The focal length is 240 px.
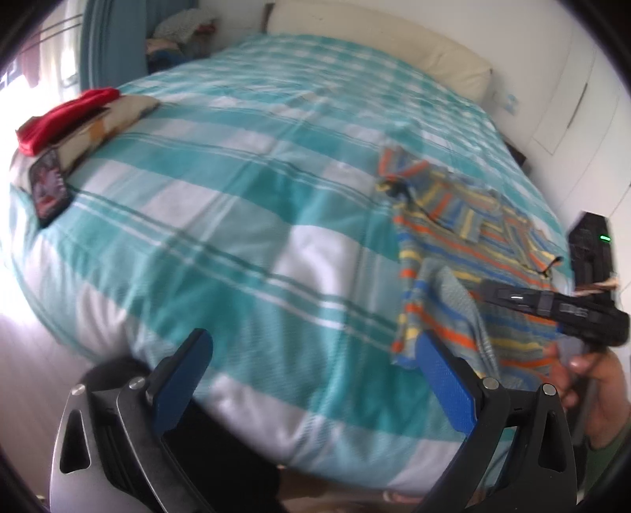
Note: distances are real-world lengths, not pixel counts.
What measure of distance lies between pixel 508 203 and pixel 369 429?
20.16 inches

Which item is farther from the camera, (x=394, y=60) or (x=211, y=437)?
(x=394, y=60)

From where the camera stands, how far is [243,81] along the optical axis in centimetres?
56.4

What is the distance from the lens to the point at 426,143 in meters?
0.469

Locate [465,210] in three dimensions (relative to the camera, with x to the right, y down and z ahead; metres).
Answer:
(0.246, -0.079, 0.328)

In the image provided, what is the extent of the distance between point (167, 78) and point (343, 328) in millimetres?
1022

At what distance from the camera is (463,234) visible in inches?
11.29

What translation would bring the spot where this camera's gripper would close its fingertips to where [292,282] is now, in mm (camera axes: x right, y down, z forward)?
(-16, -17, 70)

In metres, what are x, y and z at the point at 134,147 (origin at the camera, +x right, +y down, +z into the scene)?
(-0.295, -0.187, 0.289)

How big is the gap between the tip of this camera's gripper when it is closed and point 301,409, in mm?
71

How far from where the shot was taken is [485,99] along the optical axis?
1.148 metres

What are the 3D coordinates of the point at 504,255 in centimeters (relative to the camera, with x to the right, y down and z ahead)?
(29.5, -0.7, 28.7)

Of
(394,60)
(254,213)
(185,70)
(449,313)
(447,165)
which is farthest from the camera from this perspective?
(394,60)

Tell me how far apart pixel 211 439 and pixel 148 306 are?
0.114 meters

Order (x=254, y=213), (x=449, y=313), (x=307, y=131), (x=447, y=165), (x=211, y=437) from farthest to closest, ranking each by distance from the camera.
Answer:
1. (x=447, y=165)
2. (x=307, y=131)
3. (x=254, y=213)
4. (x=449, y=313)
5. (x=211, y=437)

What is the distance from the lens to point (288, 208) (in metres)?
0.258

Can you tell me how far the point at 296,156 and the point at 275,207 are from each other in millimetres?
117

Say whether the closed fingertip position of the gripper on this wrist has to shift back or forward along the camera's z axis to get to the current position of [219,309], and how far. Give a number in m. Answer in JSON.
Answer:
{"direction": "forward", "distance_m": 0.043}

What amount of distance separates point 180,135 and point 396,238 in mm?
373

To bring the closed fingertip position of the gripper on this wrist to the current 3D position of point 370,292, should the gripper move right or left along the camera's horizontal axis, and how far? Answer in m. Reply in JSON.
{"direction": "right", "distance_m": 0.051}

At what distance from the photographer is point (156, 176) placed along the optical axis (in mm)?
251

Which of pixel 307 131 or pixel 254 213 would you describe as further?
pixel 307 131

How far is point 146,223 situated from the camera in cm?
20.3

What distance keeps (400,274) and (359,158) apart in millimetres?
212

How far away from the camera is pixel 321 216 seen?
10.10 inches

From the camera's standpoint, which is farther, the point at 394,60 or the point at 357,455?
the point at 394,60

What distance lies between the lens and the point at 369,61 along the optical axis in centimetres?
100.8
